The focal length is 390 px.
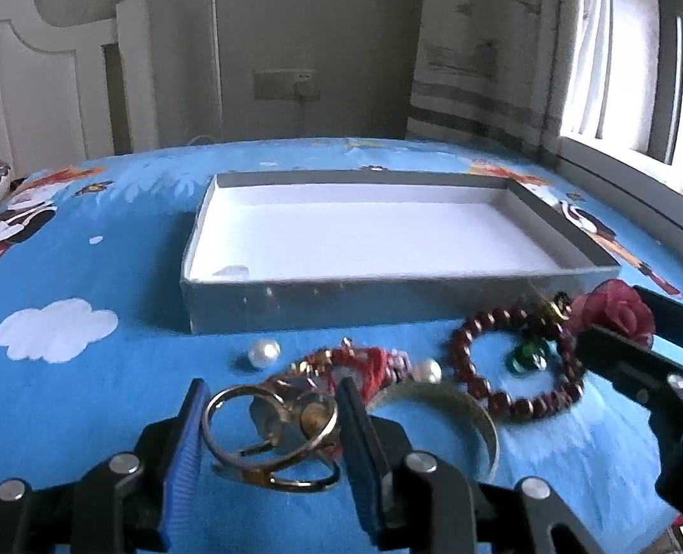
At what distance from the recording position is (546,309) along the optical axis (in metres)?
0.208

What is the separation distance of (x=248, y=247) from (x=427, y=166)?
0.318m

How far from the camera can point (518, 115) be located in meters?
0.667

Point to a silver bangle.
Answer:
(473, 416)

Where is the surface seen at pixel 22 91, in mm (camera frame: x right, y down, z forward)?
(-813, -519, 694)

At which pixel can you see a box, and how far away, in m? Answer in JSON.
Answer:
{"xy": [212, 302], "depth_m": 0.185}

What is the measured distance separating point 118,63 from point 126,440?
0.990 m

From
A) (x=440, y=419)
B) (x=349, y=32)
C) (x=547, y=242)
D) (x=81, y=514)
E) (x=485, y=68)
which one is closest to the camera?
(x=81, y=514)

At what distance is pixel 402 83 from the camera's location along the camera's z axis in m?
1.016

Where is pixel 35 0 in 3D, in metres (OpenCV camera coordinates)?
(-0.747, -0.759, 0.592)

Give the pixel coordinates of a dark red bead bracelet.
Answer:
[479,378]

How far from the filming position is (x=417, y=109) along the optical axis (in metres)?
0.826

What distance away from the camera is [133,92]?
800 mm

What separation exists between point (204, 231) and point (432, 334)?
16.0cm

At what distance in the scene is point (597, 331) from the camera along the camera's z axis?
0.418 ft

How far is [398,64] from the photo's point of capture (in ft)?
3.231

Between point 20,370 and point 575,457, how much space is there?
11.17 inches

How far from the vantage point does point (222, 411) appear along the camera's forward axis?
154 millimetres

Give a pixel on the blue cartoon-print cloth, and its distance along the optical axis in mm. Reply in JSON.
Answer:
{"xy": [21, 397], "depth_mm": 139}

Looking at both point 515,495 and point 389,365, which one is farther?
point 389,365

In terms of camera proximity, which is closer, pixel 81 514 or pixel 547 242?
pixel 81 514
